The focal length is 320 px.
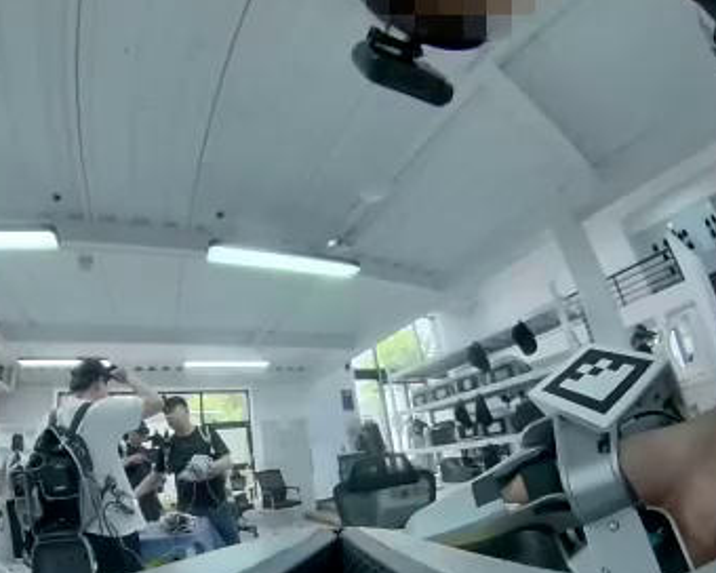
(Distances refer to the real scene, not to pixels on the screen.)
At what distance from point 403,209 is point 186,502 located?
297.3 cm

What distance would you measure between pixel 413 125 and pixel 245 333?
3619 mm

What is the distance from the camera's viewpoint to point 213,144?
1.94 m

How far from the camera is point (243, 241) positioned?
280.5cm

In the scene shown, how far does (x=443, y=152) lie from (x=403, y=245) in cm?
115.1

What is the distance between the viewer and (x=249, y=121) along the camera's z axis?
186.7cm

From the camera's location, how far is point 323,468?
5.21m

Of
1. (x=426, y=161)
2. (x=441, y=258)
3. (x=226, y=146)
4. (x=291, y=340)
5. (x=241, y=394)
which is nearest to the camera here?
(x=226, y=146)

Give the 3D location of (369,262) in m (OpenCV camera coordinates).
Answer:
(0.125, -0.264, 3.479)

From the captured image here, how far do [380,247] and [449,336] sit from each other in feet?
17.27

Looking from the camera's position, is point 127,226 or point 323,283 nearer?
point 127,226

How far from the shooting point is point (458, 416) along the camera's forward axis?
2.67 m

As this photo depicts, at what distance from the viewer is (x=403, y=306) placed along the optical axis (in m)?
4.56

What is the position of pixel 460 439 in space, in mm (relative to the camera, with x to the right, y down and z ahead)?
(1093, 1551, 2959)

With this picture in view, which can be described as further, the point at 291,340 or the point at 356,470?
the point at 291,340

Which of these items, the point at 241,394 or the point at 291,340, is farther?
the point at 241,394

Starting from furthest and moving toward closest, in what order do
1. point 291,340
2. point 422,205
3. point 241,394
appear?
point 241,394 > point 291,340 > point 422,205

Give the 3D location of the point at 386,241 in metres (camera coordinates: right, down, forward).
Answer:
(0.278, -0.449, 3.184)

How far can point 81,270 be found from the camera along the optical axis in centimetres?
253.5

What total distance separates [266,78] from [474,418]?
297.3 centimetres

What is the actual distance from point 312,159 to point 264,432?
189.37 inches

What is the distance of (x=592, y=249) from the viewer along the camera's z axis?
256.4 centimetres

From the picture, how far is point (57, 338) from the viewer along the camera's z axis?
3.12 meters
